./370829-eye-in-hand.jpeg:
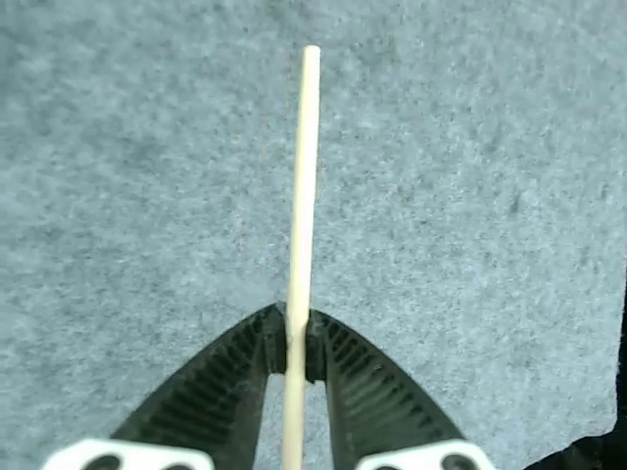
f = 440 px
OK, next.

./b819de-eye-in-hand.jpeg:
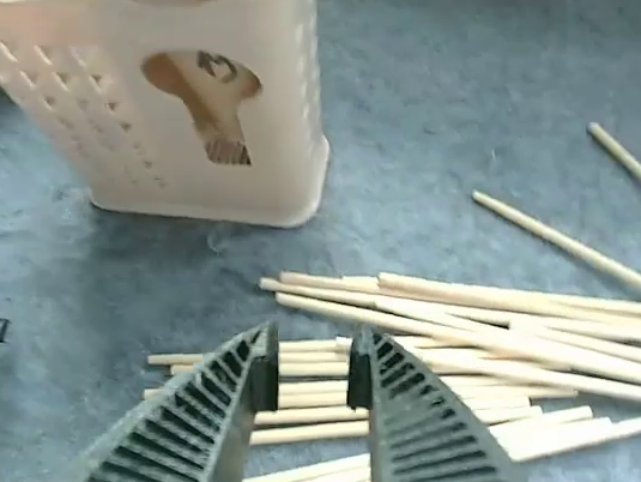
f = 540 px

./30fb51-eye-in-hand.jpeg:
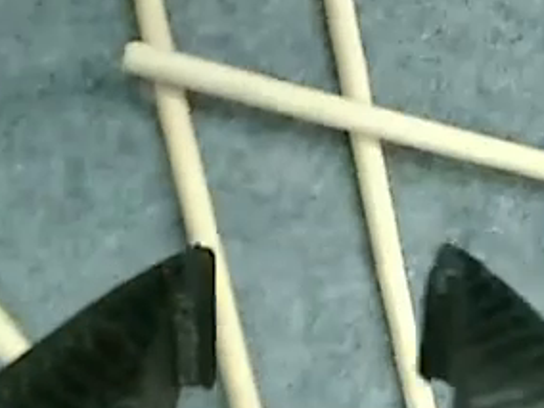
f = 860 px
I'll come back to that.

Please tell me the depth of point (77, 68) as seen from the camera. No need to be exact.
169 millimeters
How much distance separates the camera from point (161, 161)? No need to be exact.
174 millimeters
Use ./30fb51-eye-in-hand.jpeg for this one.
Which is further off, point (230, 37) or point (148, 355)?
point (230, 37)
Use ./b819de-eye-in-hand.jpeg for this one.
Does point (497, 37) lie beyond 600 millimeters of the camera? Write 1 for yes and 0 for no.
0
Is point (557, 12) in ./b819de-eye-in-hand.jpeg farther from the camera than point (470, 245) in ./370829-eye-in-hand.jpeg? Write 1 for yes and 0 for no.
1
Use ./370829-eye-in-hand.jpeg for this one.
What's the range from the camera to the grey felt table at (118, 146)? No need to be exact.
165 millimeters
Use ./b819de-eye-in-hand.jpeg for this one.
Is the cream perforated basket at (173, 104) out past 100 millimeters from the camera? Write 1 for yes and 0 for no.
1
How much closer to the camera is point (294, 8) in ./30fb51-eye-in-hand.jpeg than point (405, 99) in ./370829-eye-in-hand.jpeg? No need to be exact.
66 millimeters
